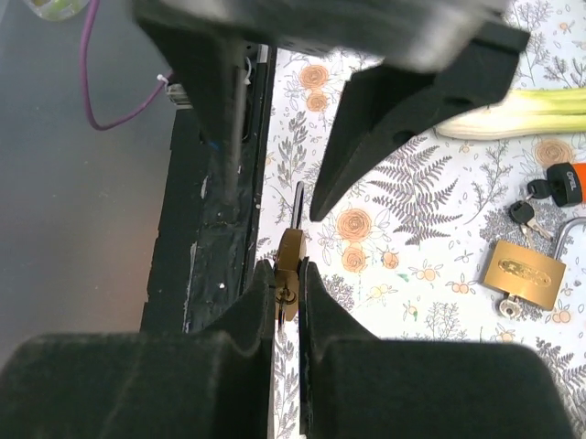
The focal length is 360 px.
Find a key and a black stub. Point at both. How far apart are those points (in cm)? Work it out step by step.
Key: pixel (522, 212), depth ≈ 37.6 cm
Black stub: pixel (562, 176), depth ≈ 36.9 cm
Difference in the image plane ≈ 5.4 cm
Depth difference = 37.6 - 36.9 = 0.7 cm
Distance = √(difference in the image plane² + depth difference²) = √(5.4² + 0.7²) = 5.4 cm
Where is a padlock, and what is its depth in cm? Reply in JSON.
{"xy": [527, 274], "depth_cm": 35.4}
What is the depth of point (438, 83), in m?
0.105
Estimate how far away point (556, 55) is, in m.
0.434
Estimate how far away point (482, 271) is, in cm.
37.8
